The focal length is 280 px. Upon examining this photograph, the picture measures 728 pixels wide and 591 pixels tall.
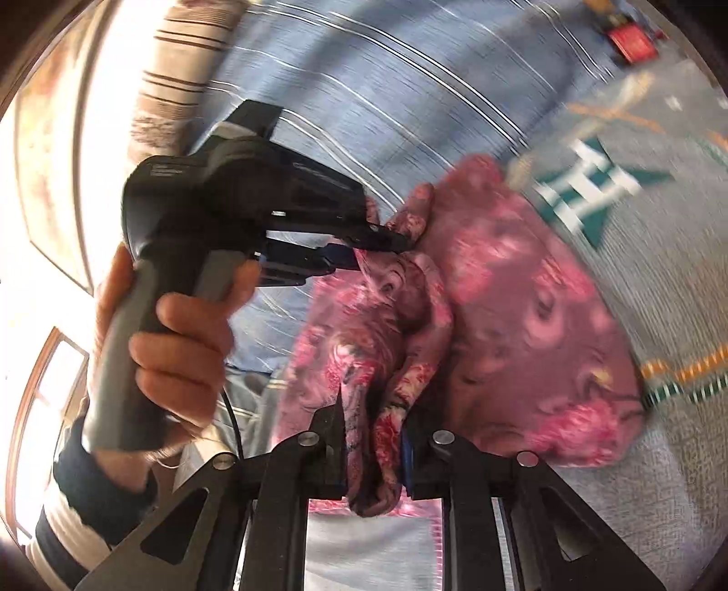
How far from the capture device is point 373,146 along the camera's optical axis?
0.30m

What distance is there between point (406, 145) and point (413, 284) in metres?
0.22

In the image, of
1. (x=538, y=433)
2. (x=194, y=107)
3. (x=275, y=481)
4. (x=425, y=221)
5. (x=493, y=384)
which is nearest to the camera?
(x=275, y=481)

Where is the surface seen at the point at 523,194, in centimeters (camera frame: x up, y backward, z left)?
(7.7, -16.2, -11.0)

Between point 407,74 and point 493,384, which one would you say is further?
point 407,74

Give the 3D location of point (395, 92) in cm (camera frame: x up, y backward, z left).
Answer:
(23.9, -24.6, -3.3)

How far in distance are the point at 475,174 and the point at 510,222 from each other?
0.09m

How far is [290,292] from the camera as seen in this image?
0.51 meters

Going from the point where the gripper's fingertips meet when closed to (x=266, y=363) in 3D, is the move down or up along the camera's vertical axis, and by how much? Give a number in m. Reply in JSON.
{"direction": "down", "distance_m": 0.112}

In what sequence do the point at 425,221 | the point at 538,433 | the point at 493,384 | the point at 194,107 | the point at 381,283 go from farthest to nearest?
the point at 194,107, the point at 425,221, the point at 381,283, the point at 493,384, the point at 538,433

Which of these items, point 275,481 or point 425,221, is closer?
point 275,481

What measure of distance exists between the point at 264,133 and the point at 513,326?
17.6cm

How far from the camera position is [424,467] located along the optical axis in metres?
0.07

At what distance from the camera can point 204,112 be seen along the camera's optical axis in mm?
335

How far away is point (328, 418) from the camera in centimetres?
9.2

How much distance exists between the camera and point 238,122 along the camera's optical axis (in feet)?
0.44

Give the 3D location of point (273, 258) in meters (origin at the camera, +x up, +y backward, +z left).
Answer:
(0.034, -0.196, 0.068)

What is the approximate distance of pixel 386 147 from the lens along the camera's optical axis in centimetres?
29.4

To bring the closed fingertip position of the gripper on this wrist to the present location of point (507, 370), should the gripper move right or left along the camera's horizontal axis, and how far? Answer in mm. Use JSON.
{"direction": "right", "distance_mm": 60}

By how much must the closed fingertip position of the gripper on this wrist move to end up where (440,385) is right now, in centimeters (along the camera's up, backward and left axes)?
(-0.4, -0.3, -3.6)

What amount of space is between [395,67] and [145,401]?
36.2cm

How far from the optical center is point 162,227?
0.11 metres

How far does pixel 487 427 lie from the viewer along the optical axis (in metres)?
0.10

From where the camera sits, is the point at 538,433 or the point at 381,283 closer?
the point at 538,433

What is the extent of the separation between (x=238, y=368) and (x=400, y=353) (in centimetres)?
70.6

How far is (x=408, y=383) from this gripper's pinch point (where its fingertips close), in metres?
0.03

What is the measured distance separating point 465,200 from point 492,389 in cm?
15.9
